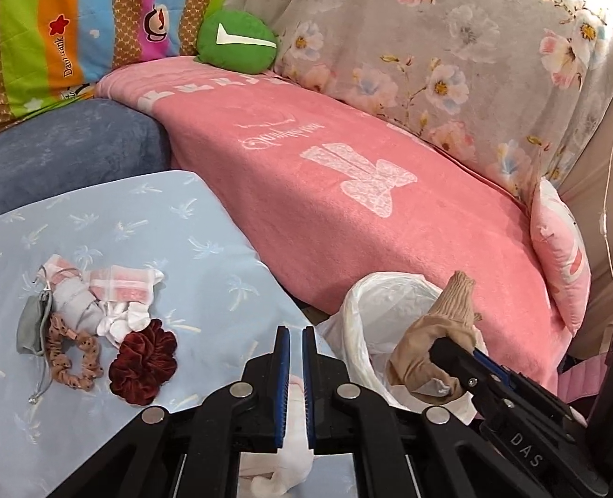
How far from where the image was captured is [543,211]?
57.8 cm

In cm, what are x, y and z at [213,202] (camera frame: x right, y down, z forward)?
(-14.8, -7.5, 44.0)

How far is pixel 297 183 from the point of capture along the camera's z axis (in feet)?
1.61

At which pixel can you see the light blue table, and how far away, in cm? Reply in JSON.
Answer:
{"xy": [106, 218], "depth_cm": 34.4}

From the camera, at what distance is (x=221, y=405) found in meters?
0.06

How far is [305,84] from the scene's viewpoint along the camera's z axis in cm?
106.2

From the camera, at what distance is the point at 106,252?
12.07 inches

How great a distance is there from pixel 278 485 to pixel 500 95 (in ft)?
3.56

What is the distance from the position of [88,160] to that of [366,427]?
0.70 m

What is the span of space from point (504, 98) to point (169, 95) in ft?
3.31

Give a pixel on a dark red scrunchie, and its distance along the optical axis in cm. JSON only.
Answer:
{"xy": [143, 367], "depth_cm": 21.0}

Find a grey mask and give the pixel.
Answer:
(31, 330)

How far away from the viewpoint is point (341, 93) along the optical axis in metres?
1.01

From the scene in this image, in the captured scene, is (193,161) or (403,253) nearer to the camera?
(403,253)

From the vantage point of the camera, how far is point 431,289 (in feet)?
1.40

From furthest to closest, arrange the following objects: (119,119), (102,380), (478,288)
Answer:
(119,119) > (478,288) > (102,380)

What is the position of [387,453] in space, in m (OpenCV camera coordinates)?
(0.017, 0.043, 0.047)

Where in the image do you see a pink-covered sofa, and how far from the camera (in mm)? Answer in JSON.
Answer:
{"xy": [362, 190], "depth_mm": 513}

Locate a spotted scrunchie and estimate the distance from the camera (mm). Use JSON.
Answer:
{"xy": [73, 358], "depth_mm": 204}

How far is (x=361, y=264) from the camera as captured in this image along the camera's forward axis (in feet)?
1.59

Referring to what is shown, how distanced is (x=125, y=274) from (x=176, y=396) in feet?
0.44

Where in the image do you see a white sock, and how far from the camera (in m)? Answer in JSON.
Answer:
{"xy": [287, 460], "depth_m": 0.209}

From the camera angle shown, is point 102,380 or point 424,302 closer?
point 102,380
